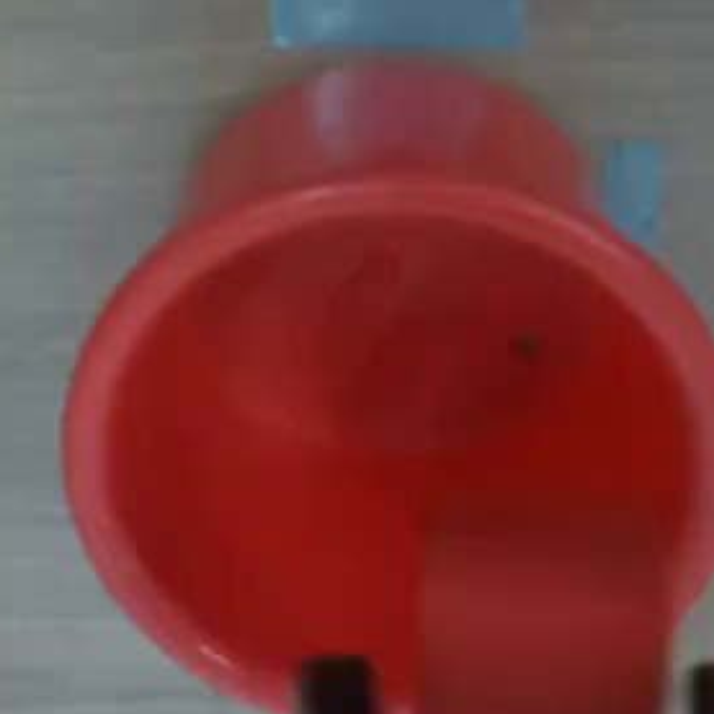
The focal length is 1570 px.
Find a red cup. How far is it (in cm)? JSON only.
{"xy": [393, 328], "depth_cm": 28.6}
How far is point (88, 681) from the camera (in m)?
0.339
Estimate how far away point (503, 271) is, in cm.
27.9
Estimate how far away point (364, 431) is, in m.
0.291
